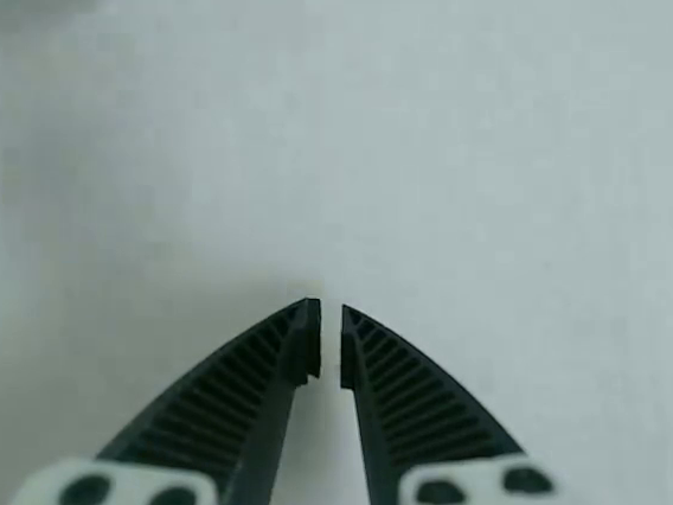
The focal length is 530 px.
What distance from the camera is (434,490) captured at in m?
0.075

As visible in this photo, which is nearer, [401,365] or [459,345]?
[401,365]

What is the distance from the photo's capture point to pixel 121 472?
7.8cm

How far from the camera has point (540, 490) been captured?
0.075 meters

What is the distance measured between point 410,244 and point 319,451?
7.0cm

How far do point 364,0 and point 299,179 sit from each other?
0.064 m

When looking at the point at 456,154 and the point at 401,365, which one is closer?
the point at 401,365

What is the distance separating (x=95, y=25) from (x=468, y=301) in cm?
14.8

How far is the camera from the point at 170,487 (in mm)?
75

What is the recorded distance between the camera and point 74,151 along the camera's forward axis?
164mm

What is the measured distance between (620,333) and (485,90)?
95 mm

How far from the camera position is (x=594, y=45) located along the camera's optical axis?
7.24 inches

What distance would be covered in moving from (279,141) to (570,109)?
10.1cm

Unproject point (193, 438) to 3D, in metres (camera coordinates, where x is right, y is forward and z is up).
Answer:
(-0.023, 0.090, -0.030)

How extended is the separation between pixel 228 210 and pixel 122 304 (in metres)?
0.042

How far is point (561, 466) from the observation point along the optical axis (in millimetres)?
176

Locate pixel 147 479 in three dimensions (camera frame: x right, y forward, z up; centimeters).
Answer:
(-2.6, 7.6, -3.2)

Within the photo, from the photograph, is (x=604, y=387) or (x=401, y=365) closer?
(x=401, y=365)

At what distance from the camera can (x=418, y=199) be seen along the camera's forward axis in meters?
0.174

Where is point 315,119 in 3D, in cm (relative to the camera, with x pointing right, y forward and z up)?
(-0.7, 17.1, 4.3)

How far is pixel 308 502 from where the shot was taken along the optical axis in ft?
0.542
